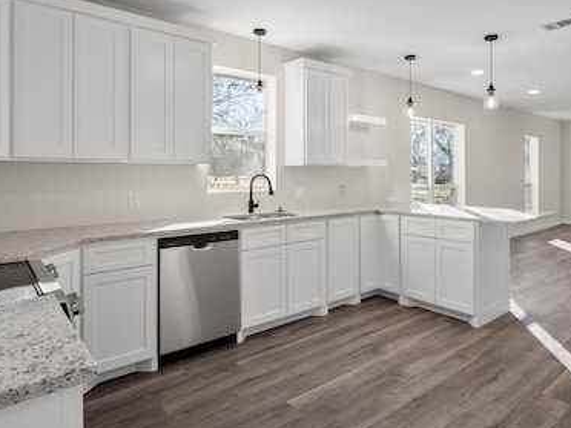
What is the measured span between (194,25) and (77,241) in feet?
6.78

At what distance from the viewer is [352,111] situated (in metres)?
4.83

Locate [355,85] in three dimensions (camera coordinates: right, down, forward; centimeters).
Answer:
(84, -154, 482)

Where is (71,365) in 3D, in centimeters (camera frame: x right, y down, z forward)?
(-42, 30, 90)

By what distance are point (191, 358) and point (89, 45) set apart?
2.21 metres

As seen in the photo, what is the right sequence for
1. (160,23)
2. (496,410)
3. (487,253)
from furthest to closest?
(487,253) → (160,23) → (496,410)

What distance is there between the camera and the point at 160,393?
2.64m

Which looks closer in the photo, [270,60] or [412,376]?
[412,376]

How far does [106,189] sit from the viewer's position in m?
3.20

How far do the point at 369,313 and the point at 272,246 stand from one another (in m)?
1.17

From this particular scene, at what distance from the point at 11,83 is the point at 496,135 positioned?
23.1ft

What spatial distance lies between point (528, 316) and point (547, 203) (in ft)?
20.6

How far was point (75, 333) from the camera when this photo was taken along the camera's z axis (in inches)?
42.8

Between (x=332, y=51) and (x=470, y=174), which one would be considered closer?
(x=332, y=51)

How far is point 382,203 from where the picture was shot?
510cm

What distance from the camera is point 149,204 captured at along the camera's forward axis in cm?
343

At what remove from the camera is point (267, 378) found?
109 inches

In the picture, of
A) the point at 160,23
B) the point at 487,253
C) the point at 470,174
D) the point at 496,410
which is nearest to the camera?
the point at 496,410

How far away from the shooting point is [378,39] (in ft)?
12.3

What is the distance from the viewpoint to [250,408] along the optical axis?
2433 millimetres

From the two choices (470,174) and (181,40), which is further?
(470,174)

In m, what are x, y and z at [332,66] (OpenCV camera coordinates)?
(0.48, -1.49, 4.08)

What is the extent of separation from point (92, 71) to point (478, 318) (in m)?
3.45
